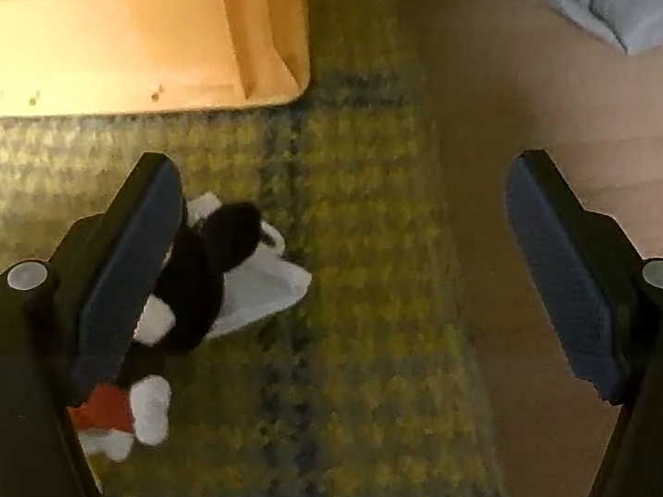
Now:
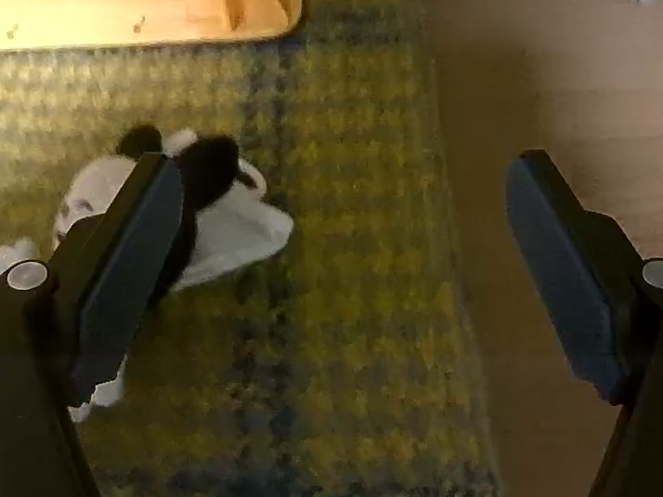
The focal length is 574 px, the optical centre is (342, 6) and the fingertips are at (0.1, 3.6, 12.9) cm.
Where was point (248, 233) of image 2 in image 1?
[270, 287]
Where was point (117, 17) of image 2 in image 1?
[136, 85]
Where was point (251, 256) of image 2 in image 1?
[273, 308]
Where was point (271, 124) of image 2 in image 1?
[286, 185]
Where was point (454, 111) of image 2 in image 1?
[455, 164]
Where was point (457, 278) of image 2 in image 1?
[461, 322]
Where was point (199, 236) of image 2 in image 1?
[226, 291]
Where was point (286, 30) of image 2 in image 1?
[296, 96]
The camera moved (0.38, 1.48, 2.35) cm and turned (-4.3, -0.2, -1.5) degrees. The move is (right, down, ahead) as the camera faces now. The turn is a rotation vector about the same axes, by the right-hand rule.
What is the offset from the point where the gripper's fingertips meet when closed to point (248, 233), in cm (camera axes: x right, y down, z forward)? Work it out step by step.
Same point in image 1: (270, 287)
Lens distortion: too large to triangulate
Depth by eye: about 21.8 cm
Right of the camera: about -3.8 cm
Down from the camera: about 9.2 cm
Offset = (right, down, depth) - fingertips = (-3.8, 9.2, 21.8) - (0.1, 3.6, 12.9) = (-3.9, 5.6, 8.9) cm
Is that point where the fingertips would close? no
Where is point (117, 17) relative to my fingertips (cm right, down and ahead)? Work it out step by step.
Same point in image 1: (136, 85)
Lens distortion: small
Without the rotation = (136, 85) rotated by (4.3, 0.2, 1.5) degrees = (138, 36)
Shift in x = 138 - 117 = 21 px
Pixels from centre = 138 - 342 = -204 px
Depth = (focal length * move right - pixels from centre * move ahead) / shift = (574 * 0.38 - (-204) * 2.35) / 21 = (218.12 - (-479.4)) / 21 = 697.52 / 21 = 33.2 cm
Right of the camera: about -13.8 cm
Down from the camera: about 0.7 cm
Offset = (right, down, depth) - fingertips = (-13.8, 0.7, 33.2) - (0.1, 3.6, 12.9) = (-13.9, -2.9, 20.3) cm
Is that point where the fingertips would close? no
